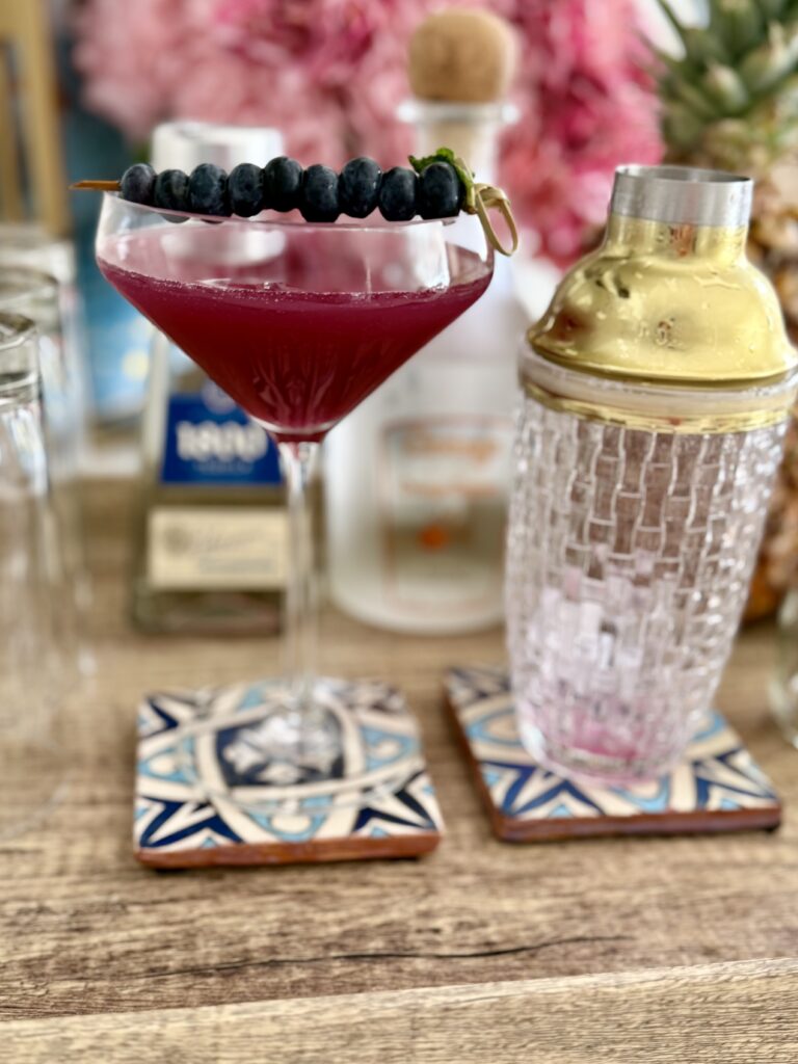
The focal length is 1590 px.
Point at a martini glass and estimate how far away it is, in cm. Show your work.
Position in the image: (293, 358)
Opposite edges: (284, 218), (322, 771)
Size in the image = √((322 - 284)² + (771 - 218)²) = 554 px
Physical size ≈ 16.7 cm
Depth = focal length · physical size / size in the image = 1590 · 16.7 / 554 = 47.9 cm
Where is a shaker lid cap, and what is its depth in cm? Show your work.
Position in the image: (682, 195)
Opposite edges: (613, 189), (750, 202)
Size in the image = √((750 - 613)² + (202 - 189)²) = 138 px
Physical size ≈ 4.1 cm
Depth = focal length · physical size / size in the image = 1590 · 4.1 / 138 = 47.2 cm
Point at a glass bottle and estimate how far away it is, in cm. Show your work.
Position in the image: (431, 445)
Opposite edges: (405, 628), (482, 104)
Size in the image = √((482 - 405)² + (628 - 104)²) = 530 px
Physical size ≈ 21.7 cm
Depth = focal length · physical size / size in the image = 1590 · 21.7 / 530 = 65.1 cm
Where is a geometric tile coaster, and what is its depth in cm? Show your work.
Position in the image: (600, 808)
Opposite edges: (466, 751), (778, 812)
Size in the image = √((778 - 466)² + (812 - 751)²) = 318 px
Physical size ≈ 10.8 cm
Depth = focal length · physical size / size in the image = 1590 · 10.8 / 318 = 54.0 cm
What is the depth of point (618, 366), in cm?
48.2
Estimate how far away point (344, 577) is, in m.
0.677
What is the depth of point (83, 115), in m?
0.800
